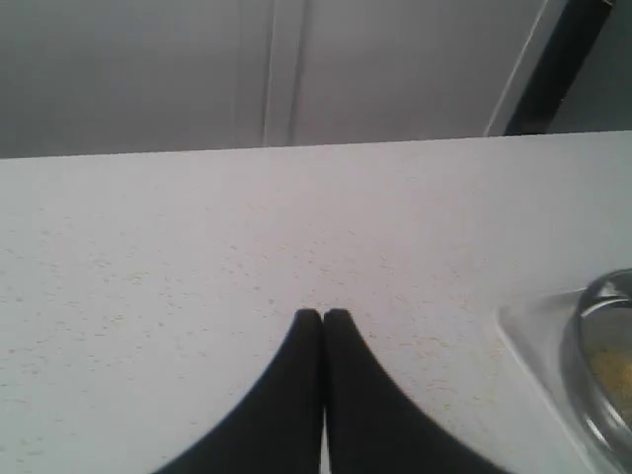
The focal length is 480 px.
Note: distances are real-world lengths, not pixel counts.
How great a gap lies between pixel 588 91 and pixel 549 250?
0.932m

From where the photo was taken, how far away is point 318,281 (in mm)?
448

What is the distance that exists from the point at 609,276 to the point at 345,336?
42.0 centimetres

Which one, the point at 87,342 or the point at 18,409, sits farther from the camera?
the point at 87,342

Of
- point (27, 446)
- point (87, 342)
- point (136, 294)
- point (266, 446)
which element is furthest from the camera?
point (136, 294)

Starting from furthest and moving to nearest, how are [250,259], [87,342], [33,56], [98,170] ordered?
[33,56] → [98,170] → [250,259] → [87,342]

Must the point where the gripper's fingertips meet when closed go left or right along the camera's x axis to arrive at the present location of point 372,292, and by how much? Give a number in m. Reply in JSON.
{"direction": "right", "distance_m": 0.052}

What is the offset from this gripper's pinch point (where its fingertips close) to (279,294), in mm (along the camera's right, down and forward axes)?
(-33, 39, 310)

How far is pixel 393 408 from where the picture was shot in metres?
0.075

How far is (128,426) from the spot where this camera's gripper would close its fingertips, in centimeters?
27.1

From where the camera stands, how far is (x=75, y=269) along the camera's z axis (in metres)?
0.421

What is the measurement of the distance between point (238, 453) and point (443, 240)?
1.558 feet

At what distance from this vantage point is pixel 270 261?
1.501 ft

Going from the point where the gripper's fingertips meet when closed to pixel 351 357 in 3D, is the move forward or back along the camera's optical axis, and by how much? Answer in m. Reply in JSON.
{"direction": "back", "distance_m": 0.029}

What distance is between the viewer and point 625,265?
529 millimetres

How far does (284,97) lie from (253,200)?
578mm

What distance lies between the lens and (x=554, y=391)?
395mm

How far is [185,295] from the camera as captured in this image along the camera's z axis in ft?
1.365

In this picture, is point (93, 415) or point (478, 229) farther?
point (478, 229)

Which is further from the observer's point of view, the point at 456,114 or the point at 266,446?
the point at 456,114

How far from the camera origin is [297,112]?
3.536 feet

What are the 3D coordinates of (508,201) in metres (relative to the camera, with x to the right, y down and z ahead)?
(0.230, -0.015, 0.582)

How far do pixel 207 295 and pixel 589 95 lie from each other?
4.017 ft

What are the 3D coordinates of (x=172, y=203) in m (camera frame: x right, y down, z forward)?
(-0.145, -0.011, 0.495)

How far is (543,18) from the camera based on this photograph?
3.679 feet

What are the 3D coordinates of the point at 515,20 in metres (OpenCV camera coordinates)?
(0.448, -0.433, 1.092)

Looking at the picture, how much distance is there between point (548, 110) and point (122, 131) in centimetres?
111.1
